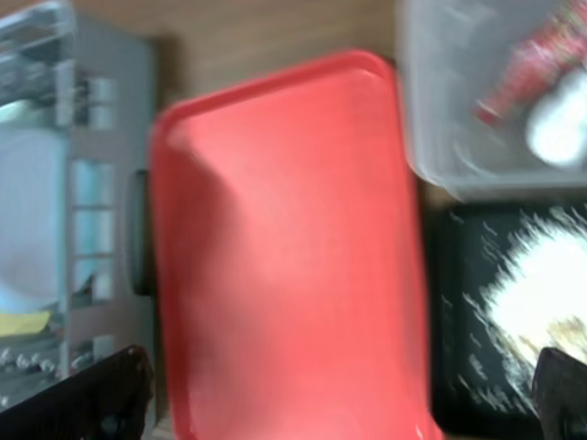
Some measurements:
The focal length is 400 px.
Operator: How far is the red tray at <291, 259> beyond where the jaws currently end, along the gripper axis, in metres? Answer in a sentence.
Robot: Only counting the approach direction, the red tray at <291, 259> is forward of the fingertip plane by 0.281 metres.
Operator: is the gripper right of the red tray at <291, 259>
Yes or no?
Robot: Yes
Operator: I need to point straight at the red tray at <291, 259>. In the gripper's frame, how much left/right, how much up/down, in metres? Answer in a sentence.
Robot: To center the red tray at <291, 259> on the tool axis, the gripper moves 0.055 metres to the left and 0.134 metres down.
